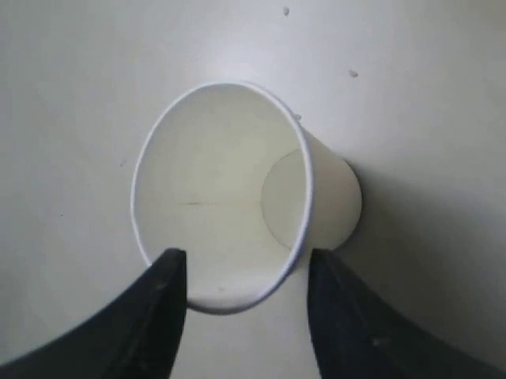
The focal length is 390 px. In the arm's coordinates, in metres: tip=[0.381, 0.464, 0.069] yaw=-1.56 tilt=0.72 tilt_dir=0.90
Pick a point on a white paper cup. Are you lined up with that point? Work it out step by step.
White paper cup: pixel (236, 187)
Going straight down, the gripper lands at: (345, 250)
Offset right in the image ≈ -0.045 m
Offset up in the image ≈ 0.029 m
Image right, in the arm's axes = (cos(yaw), sin(yaw)) = (cos(-1.56), sin(-1.56)) = (0.011, -1.000)
Image up, in the arm's axes = (-sin(yaw), cos(yaw)) = (1.000, 0.011)
Move = offset right * image right + offset up * image up = -0.045 * (0.011, -1.000) + 0.029 * (1.000, 0.011) = (0.029, 0.045) m
New position = tip + move = (0.381, 0.464) + (0.029, 0.045) = (0.410, 0.509) m
Length of the move = sqrt(0.029^2 + 0.045^2) = 0.054 m
Lined up (within 0.02 m)? 0.054 >= 0.02, so no
